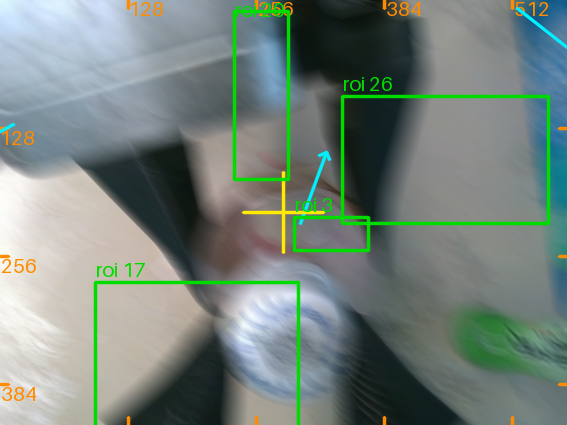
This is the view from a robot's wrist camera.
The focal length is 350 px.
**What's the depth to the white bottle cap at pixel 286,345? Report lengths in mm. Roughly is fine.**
Approx. 78 millimeters.

